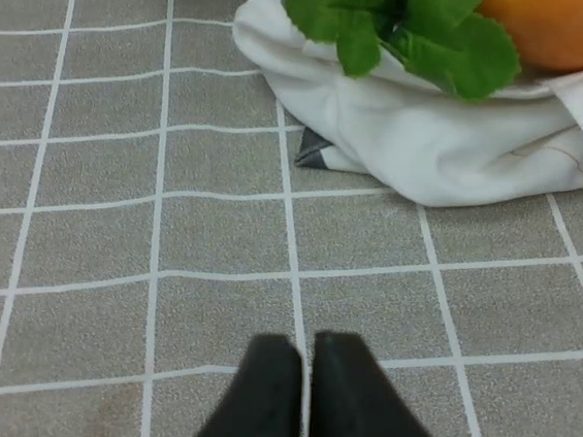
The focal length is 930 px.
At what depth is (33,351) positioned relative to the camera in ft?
0.96

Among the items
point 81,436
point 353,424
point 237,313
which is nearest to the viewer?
point 353,424

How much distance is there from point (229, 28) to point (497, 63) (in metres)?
0.17

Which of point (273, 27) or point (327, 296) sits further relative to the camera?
point (273, 27)

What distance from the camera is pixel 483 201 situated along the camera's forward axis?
1.056ft

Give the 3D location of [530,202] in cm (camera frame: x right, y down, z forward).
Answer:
(8.6, -0.6, 33.6)

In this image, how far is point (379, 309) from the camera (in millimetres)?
303

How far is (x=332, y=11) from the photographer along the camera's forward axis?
285 mm

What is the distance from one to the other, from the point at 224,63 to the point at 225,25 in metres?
0.03

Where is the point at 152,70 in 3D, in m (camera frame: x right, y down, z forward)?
(-0.060, -0.064, 0.397)

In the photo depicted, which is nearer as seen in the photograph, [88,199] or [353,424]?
[353,424]

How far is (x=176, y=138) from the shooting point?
36.5cm

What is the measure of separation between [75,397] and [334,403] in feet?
0.66

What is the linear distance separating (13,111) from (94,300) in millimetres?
112

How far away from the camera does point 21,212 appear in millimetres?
337

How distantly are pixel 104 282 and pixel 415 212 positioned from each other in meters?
0.11

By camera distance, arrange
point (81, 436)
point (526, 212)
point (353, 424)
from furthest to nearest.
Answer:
point (526, 212) → point (81, 436) → point (353, 424)

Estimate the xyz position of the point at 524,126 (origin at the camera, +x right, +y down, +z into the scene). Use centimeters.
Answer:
(7.9, -3.1, 31.5)

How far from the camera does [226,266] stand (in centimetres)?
31.7

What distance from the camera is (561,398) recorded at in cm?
27.9

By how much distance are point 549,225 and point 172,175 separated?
13.8cm

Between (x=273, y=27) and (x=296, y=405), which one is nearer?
(x=296, y=405)

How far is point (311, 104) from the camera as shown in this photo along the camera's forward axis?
349 mm
